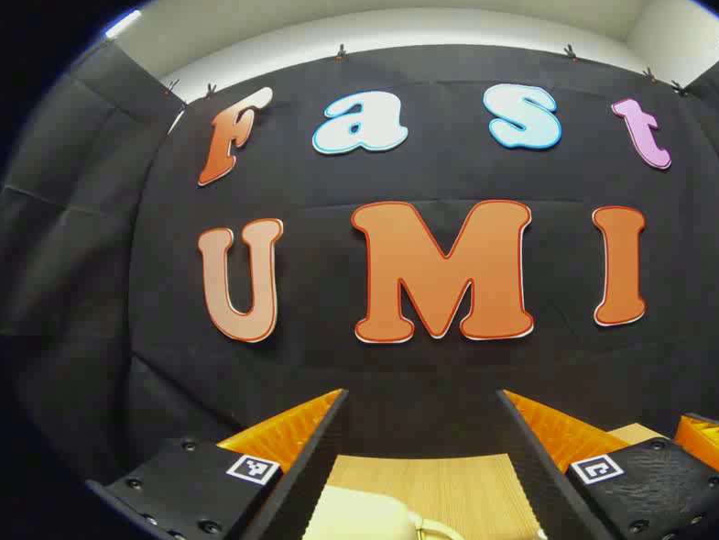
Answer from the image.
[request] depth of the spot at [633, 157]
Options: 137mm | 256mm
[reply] 256mm
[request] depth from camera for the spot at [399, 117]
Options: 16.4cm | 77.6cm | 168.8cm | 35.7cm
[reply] 35.7cm
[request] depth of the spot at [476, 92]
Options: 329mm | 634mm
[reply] 329mm
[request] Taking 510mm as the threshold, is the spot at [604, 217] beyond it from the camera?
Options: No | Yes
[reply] No
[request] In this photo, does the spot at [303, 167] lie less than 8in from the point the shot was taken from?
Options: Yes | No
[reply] No
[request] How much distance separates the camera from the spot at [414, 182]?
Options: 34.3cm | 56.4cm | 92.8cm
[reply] 34.3cm
